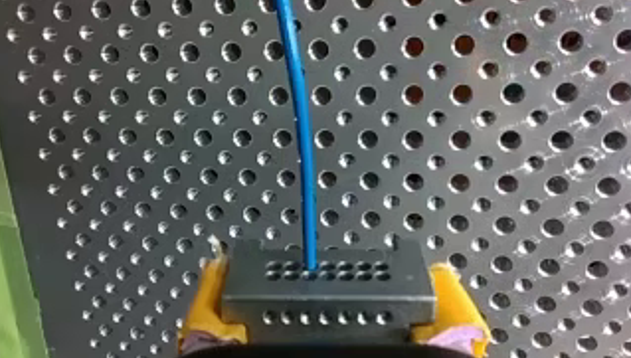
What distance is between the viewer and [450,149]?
10.28 inches

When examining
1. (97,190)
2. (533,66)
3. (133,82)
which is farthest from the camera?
(97,190)

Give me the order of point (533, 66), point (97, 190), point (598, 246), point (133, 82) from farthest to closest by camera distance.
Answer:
point (97, 190), point (133, 82), point (598, 246), point (533, 66)

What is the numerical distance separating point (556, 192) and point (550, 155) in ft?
0.060

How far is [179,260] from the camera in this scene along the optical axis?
31.9 centimetres

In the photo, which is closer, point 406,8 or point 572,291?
point 406,8

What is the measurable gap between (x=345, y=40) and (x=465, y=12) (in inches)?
1.97

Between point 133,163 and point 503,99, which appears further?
point 133,163

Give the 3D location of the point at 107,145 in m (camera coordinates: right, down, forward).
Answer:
(-0.104, -0.017, 0.301)

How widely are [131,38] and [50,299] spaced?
17.3 centimetres

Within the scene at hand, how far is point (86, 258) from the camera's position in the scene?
0.334 metres

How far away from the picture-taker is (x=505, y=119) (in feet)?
0.822

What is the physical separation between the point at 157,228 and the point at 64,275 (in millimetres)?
74

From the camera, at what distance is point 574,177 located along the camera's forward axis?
253 millimetres

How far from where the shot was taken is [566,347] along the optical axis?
285 mm

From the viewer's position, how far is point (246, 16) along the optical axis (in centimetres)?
26.0

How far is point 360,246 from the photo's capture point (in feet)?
0.953

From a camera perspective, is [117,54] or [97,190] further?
[97,190]

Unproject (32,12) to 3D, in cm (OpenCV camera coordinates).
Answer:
(-13.4, -7.9, 28.6)

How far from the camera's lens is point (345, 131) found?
26.9 cm

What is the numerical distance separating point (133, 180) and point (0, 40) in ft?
0.299

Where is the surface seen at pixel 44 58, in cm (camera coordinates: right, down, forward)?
(-13.2, -5.9, 29.4)

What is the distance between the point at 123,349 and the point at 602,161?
27.9cm
